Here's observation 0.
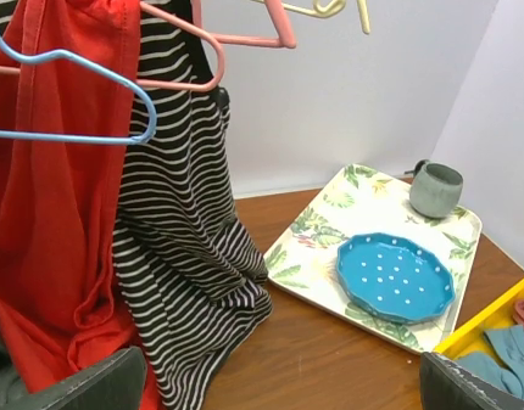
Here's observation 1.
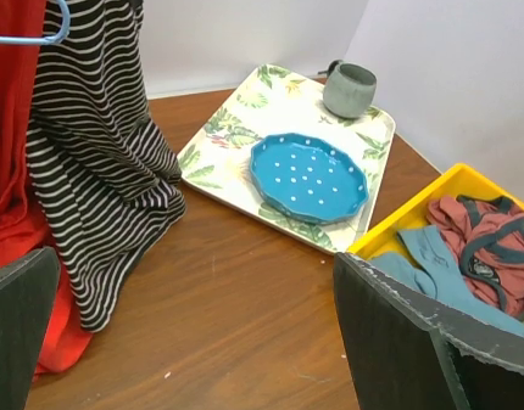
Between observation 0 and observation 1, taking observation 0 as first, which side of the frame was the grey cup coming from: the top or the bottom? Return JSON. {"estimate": "the bottom"}
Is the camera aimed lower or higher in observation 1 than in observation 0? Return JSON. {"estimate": "lower"}
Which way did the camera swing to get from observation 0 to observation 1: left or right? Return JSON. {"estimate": "right"}
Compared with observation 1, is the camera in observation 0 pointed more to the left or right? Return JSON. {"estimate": "left"}
